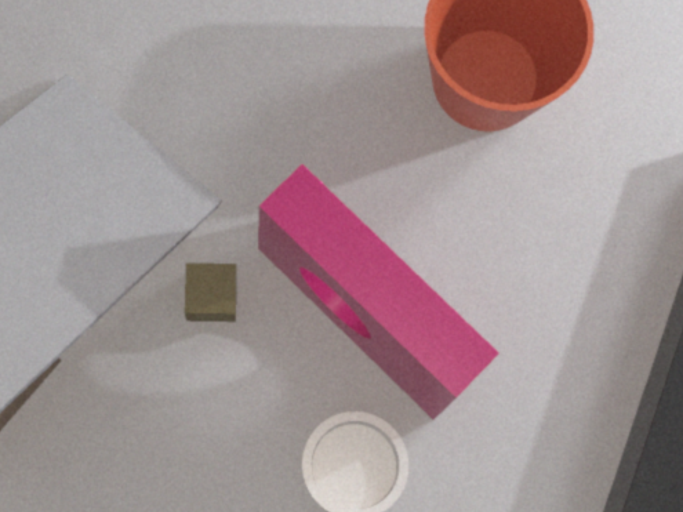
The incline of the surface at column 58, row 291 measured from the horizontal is 29°.
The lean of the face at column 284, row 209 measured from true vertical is 90°.
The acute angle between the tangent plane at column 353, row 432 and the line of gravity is 89°.
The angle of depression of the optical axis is 78°.
